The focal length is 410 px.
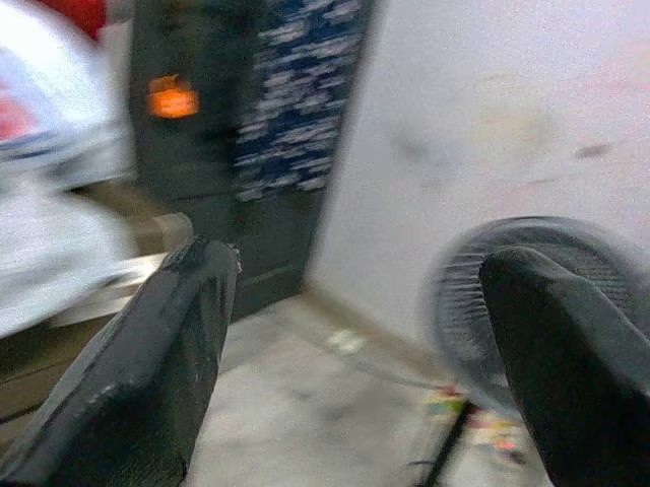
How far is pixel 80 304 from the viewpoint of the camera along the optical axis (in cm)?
33.6

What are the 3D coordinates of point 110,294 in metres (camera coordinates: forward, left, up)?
(0.352, 0.180, -0.046)

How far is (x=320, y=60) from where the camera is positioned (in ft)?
3.56

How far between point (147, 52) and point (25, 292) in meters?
0.68

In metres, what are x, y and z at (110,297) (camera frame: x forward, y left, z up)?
(0.352, 0.180, -0.048)

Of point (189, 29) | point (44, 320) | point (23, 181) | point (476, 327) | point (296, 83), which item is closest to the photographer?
point (44, 320)

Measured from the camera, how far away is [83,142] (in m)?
0.45

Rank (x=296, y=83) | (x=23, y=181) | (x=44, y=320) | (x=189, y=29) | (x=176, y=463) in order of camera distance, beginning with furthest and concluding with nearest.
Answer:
1. (x=296, y=83)
2. (x=189, y=29)
3. (x=23, y=181)
4. (x=44, y=320)
5. (x=176, y=463)

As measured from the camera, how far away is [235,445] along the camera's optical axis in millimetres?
983

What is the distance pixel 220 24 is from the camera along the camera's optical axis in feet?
2.90

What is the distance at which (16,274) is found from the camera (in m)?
0.30

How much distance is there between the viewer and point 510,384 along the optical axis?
88mm

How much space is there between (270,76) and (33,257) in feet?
2.52

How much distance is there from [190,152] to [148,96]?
0.16 m

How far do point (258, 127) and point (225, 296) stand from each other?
3.127 feet

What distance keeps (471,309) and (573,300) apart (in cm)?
49.8

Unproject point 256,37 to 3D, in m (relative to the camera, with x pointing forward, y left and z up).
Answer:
(0.909, 0.146, 0.449)

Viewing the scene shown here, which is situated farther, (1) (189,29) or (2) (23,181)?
(1) (189,29)

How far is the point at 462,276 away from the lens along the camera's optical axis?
0.53 metres

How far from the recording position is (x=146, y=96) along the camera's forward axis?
84.9cm

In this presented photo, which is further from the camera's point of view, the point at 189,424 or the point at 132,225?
the point at 132,225

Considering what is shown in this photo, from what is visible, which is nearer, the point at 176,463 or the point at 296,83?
the point at 176,463

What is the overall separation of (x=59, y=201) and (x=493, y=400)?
0.54 m
